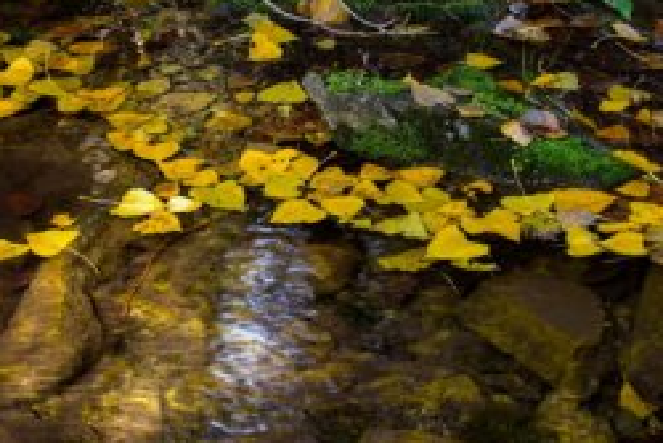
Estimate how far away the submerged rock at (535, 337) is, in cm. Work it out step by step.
Edges: (463, 303), (590, 390)
True size ~ 35.7 cm
Size in pixels = sqrt((590 - 463)**2 + (390 - 303)**2) = 154 px
Focal length ~ 1110 px
Distance from the camera = focal length * true size / size in pixels = 1110 * 35.7 / 154 = 257.3 cm
